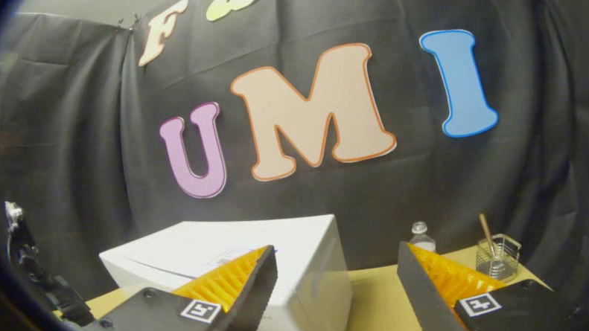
**Question:** I'm trying to figure out how much farther back the spot at (144, 201) is than the spot at (383, 158). Any idea, in meters?
**Answer:** Close to 0.342m.

**Question:** Is the spot at (368, 256) nearer to the point the photo was taken from than the spot at (456, 213)?
**Answer:** No

**Question:** I want to know how far the spot at (213, 28) is from the spot at (144, 201). Give it in meters.
**Answer:** It comes to 0.801m.

**Question:** How far does the camera sit from the spot at (362, 266), in meters?
**Answer:** The spot at (362, 266) sits about 0.576m away.

